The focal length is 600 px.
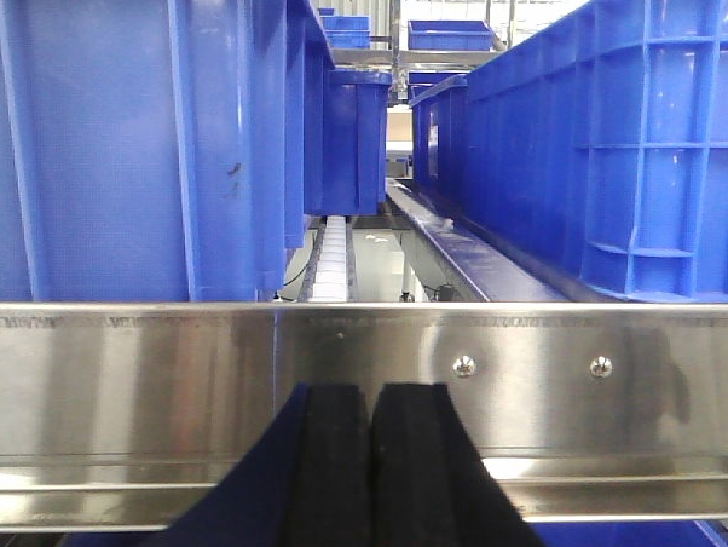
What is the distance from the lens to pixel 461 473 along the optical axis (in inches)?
3.40

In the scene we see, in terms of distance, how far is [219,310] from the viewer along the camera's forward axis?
0.245m

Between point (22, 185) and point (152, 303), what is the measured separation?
0.235ft

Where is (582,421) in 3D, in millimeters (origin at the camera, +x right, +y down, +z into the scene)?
(95, 64, 265)

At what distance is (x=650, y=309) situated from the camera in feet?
0.842

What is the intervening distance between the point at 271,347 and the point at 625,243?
0.201m

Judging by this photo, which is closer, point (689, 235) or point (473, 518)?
point (473, 518)

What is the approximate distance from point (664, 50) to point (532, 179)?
0.163 meters

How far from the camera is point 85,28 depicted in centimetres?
23.2

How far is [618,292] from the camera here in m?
0.332

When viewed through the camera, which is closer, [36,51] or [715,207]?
[36,51]

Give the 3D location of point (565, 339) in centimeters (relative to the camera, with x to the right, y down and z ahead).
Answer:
(8.6, 2.8, 25.8)

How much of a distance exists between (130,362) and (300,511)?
0.618 feet

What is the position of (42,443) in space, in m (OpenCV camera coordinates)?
(-0.133, 0.070, 0.251)

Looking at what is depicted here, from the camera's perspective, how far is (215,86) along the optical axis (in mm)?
245

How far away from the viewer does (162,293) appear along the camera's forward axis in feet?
0.859

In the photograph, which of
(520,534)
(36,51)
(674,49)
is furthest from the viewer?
(674,49)

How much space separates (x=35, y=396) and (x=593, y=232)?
0.297 metres

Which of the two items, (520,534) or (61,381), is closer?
(520,534)

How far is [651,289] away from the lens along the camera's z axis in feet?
1.071

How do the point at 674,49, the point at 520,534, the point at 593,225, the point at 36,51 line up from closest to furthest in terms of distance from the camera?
the point at 520,534, the point at 36,51, the point at 674,49, the point at 593,225

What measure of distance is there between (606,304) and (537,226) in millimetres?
200

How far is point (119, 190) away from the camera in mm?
250
